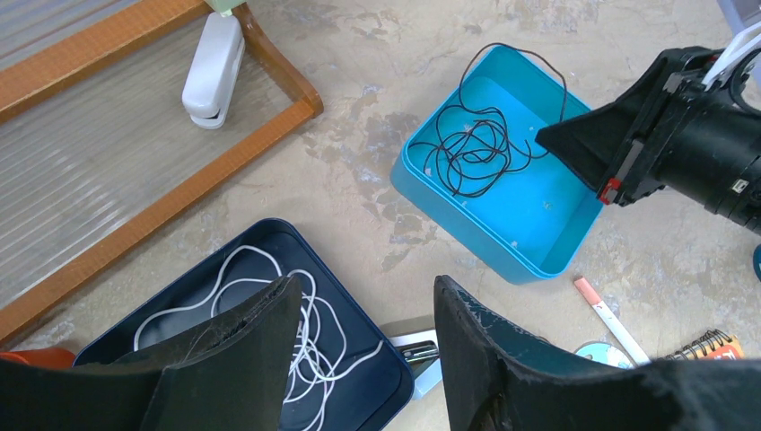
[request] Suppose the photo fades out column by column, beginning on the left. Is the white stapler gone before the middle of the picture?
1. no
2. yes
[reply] 2
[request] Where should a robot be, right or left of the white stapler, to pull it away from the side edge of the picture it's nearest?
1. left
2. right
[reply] 2
